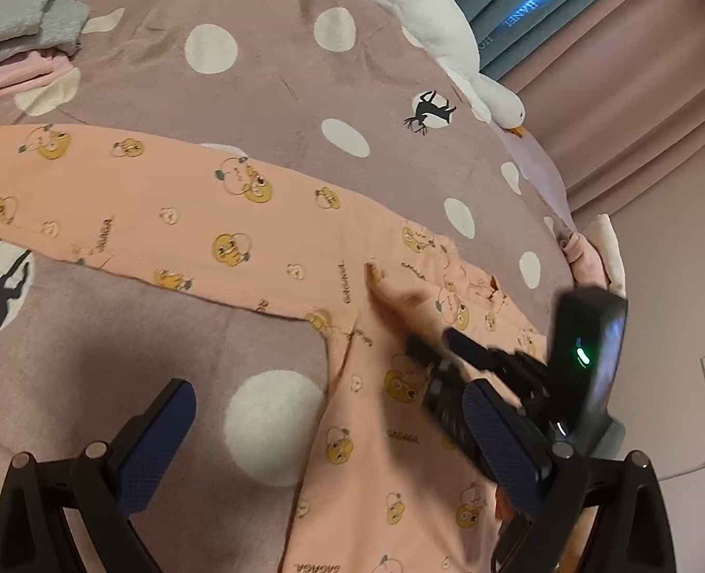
**Question:** How far does the point at x=171, y=183 lie from the point of view of this shot? Give it in inches. Tell me briefly.
**Answer:** The scene depth at the point at x=171, y=183 is 7.5 inches.

**Question:** I'd like the distance from the camera to the point at x=497, y=111. Give it in inches. Answer in a sentence.
**Answer:** The distance from the camera to the point at x=497, y=111 is 29.5 inches.

**Question:** Could you estimate how far the point at x=382, y=32 is from the camera? Give it in inches. Tell me briefly.
**Answer:** The point at x=382, y=32 sits 14.4 inches from the camera.

**Question:** is the camera less than 10 inches away from the point at x=170, y=240
**Answer:** Yes.

**Question:** From this vantage point, how far off is the point at x=156, y=372? Give it in inches. Answer in a sentence.
**Answer:** Seen from the camera, the point at x=156, y=372 lies at a depth of 5.5 inches.

**Question:** What distance separates the point at x=265, y=224 from the camera? Give it in inches. Answer in a sentence.
**Answer:** Relative to the camera, the point at x=265, y=224 sits at a depth of 8.9 inches.

